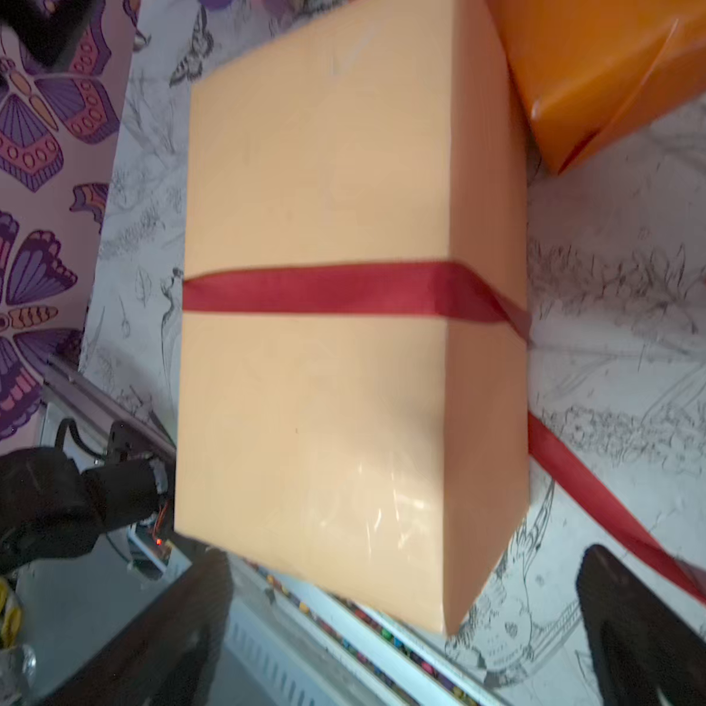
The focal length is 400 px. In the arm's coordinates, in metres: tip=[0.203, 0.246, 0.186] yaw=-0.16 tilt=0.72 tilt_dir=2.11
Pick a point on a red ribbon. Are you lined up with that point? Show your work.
Red ribbon: at (390, 287)
Going straight down, the gripper lands at: (545, 450)
Error right in the picture ≈ -0.031 m
Error up in the picture ≈ 0.075 m
Picture right, in the arm's axes = (cos(yaw), sin(yaw)) = (cos(-0.16), sin(-0.16)) = (0.987, -0.159)
Picture up, in the arm's axes = (-sin(yaw), cos(yaw)) = (0.159, 0.987)
Move = error right × picture right + error up × picture up = -0.031 × (0.987, -0.159) + 0.075 × (0.159, 0.987) = (-0.019, 0.079) m
New position = tip + move = (0.203, 0.246) + (-0.019, 0.079) = (0.184, 0.325) m
Distance to move = √((-0.019)² + 0.079²) = 0.081 m
Lined up (within 0.02 m)? 0.081 ≥ 0.02, so no
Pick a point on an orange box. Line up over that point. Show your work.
Orange box: at (609, 65)
Going straight down, the gripper lands at: (545, 450)
Error right in the picture ≈ 0.044 m
Error up in the picture ≈ 0.169 m
Picture right, in the arm's axes = (cos(yaw), sin(yaw)) = (cos(-0.16), sin(-0.16)) = (0.987, -0.159)
Picture up, in the arm's axes = (-sin(yaw), cos(yaw)) = (0.159, 0.987)
Move = error right × picture right + error up × picture up = 0.044 × (0.987, -0.159) + 0.169 × (0.159, 0.987) = (0.070, 0.160) m
New position = tip + move = (0.203, 0.246) + (0.070, 0.160) = (0.273, 0.406) m
Distance to move = √(0.070² + 0.160²) = 0.175 m
Lined up already (within 0.02 m)? 0.175 ≥ 0.02, so no
